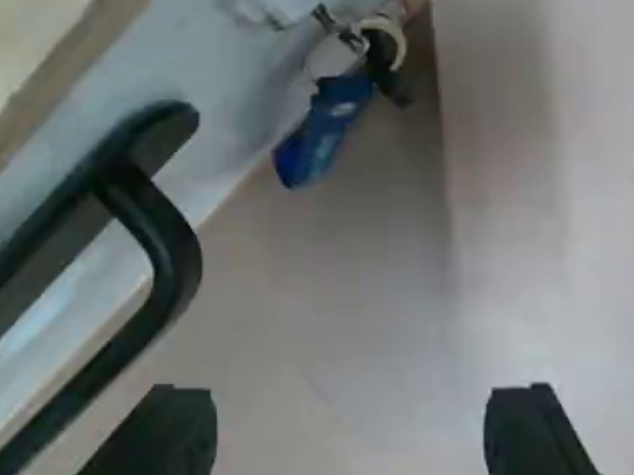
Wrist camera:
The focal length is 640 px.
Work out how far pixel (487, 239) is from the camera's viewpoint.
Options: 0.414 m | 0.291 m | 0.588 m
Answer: 0.291 m
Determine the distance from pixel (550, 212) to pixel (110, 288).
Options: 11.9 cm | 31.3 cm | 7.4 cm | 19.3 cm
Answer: 19.3 cm
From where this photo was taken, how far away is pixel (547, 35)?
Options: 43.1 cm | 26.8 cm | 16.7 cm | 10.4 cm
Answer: 26.8 cm
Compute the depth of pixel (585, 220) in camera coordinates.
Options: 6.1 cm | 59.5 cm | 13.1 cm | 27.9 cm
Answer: 27.9 cm
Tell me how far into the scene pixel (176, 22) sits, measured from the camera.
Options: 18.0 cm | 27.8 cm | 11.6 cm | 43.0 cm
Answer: 11.6 cm
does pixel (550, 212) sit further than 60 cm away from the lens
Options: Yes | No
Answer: No
